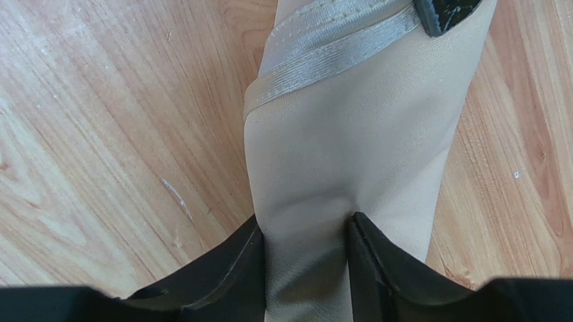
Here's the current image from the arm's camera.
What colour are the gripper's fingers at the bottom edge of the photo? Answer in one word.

Black

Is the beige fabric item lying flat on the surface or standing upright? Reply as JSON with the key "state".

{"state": "lying flat"}

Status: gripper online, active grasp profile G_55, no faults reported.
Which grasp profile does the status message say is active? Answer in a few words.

Grasp profile G_55

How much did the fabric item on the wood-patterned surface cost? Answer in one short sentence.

The photo doesn't show what it cost, so I can't tell.

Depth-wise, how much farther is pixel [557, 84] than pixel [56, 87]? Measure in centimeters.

I'd say 4.3 centimetres.

